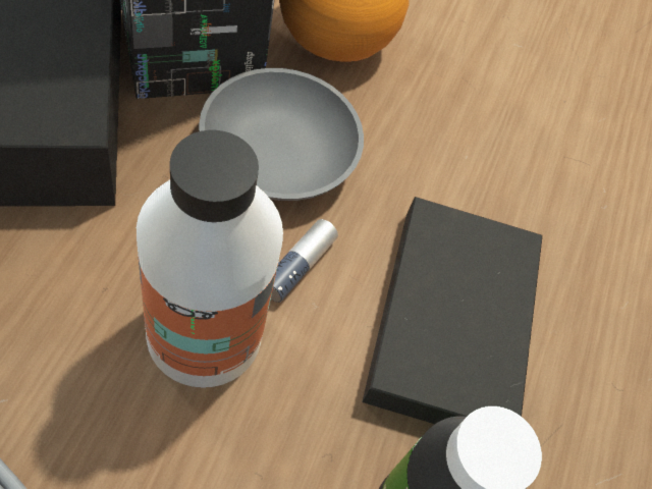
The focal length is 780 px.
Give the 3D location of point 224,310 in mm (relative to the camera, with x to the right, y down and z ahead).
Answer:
(-39, 25, 298)

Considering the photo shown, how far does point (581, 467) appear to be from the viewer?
377 millimetres

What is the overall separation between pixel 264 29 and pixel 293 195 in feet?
0.31

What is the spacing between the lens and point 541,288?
426mm

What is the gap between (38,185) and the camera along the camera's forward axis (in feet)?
1.27

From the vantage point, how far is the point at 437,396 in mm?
362

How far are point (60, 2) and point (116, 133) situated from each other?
73 millimetres

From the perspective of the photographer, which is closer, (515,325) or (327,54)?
(515,325)

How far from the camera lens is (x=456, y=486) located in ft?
0.89

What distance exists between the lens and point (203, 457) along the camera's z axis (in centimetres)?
35.1

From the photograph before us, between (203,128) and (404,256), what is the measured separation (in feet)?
0.42

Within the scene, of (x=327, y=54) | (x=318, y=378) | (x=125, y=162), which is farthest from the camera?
(x=327, y=54)

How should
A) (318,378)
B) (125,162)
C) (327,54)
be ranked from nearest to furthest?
(318,378) < (125,162) < (327,54)

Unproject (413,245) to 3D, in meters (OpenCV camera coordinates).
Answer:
(0.045, 0.000, 0.403)

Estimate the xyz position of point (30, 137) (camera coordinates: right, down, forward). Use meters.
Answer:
(-0.138, -0.050, 0.363)

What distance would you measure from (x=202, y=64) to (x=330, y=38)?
75mm

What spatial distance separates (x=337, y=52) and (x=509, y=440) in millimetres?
267

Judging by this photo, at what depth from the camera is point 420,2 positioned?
53.0cm

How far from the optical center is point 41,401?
35.2 centimetres

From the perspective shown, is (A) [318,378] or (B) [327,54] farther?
(B) [327,54]

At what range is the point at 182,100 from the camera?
17.86 inches

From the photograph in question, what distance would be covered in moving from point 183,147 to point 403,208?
19.8 cm
